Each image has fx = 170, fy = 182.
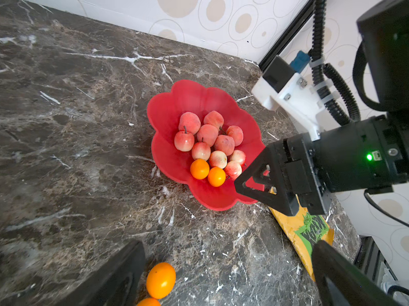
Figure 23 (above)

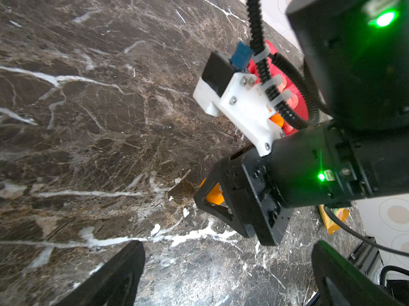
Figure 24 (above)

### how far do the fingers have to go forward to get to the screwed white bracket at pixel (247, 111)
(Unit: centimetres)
9 cm

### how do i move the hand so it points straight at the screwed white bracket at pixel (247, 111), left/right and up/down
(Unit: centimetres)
right 2 cm and up 5 cm

